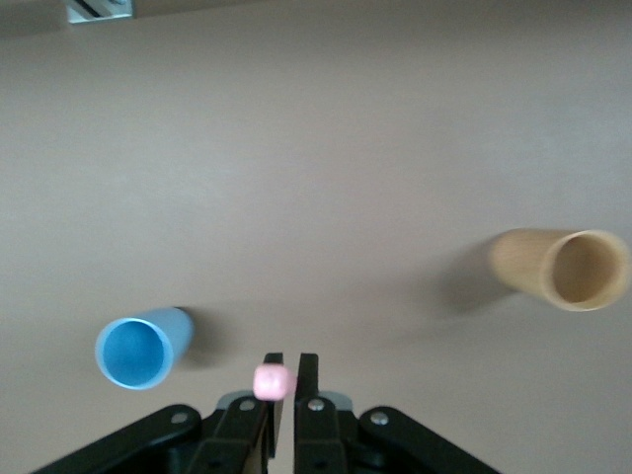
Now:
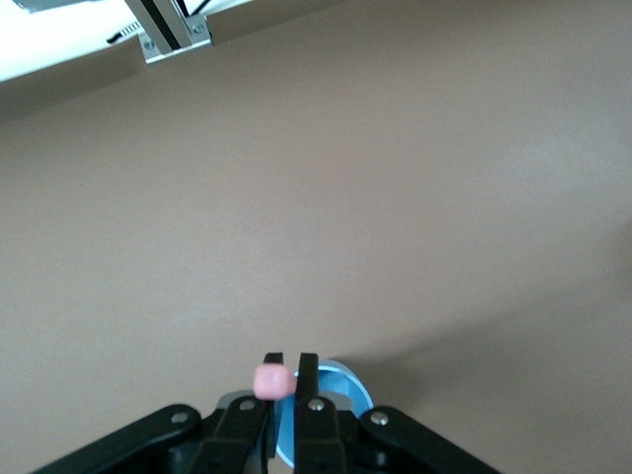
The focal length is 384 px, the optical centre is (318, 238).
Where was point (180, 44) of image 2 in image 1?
[98, 13]
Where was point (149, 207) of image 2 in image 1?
[59, 159]
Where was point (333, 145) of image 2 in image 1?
[218, 140]
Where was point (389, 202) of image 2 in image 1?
[252, 199]
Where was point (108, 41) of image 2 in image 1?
out of view
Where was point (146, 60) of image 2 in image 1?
[69, 20]
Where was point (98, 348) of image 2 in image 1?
[8, 261]
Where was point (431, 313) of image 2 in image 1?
[262, 292]
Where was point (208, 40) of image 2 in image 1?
[130, 14]
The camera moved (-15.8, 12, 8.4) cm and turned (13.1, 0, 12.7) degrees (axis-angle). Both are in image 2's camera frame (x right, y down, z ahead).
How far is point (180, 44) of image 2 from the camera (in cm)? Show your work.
Same point in image 1: (98, 13)
Lens distortion: small
With the camera's turn undone = (98, 13) rotated by (-13.1, 0, -12.7) degrees = (85, 165)
Shift in y = 165 - 44 = 121 px
Pixels from centre = 165 - 238 = -73 px
Depth = (focal length * move down - pixels from centre * move ahead) / shift = (384 * 12 - (-73) * 8.4) / 121 = (4608 - (-613.2)) / 121 = 5221.2 / 121 = 43.2 cm
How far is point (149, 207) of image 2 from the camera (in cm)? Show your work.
Same point in image 1: (59, 159)
Lens distortion: small
With the camera's turn undone = (59, 159) rotated by (-13.1, 0, -12.7) degrees = (59, 306)
Shift in y = 306 - 207 = 99 px
Pixels from centre = 306 - 238 = 68 px
Depth = (focal length * move down - pixels from centre * move ahead) / shift = (384 * 12 - 68 * 8.4) / 99 = (4608 - 571.2) / 99 = 4036.8 / 99 = 40.8 cm
